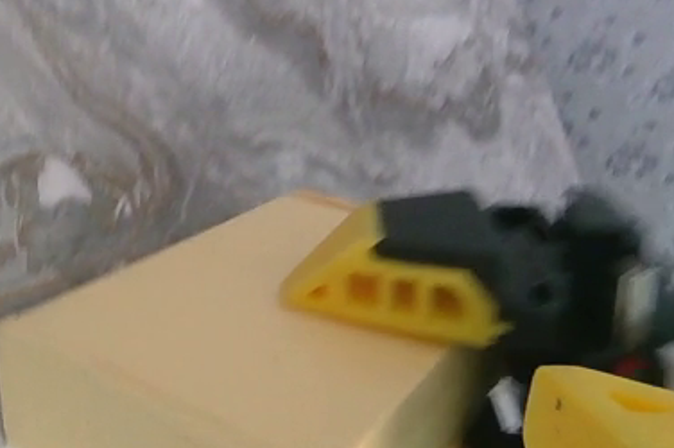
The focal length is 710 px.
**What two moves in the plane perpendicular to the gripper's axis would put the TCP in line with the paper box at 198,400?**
0.012 m left, 0.053 m down.

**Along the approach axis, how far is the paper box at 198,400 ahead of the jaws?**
0.052 m.

